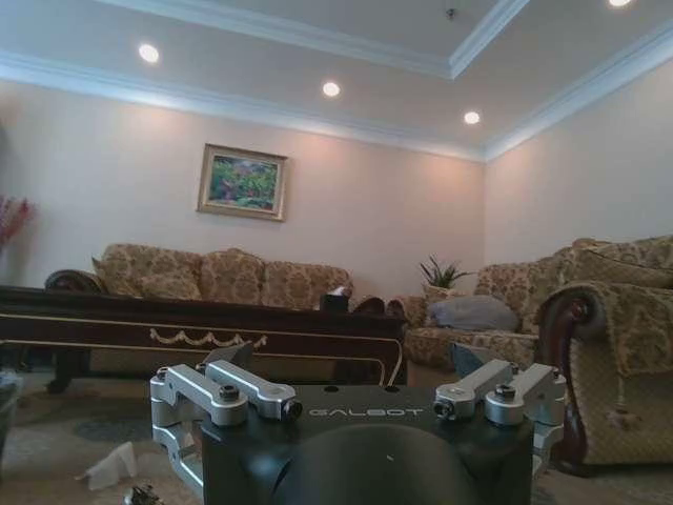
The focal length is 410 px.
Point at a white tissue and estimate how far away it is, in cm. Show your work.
Position in the image: (110, 465)
Edges: (105, 457), (118, 482)
Size in pixels = sqrt((118 - 105)^2 + (482 - 457)^2) = 28 px
Physical size: about 7.9 cm
Distance = focal length * physical size / size in pixels = 410 * 7.9 / 28 = 115.7 cm
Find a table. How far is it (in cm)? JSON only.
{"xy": [211, 327], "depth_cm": 170.2}
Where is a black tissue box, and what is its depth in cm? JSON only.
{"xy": [337, 300], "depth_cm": 203.9}
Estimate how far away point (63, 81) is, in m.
3.711
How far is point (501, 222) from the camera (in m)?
4.327
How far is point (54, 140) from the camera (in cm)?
364.0
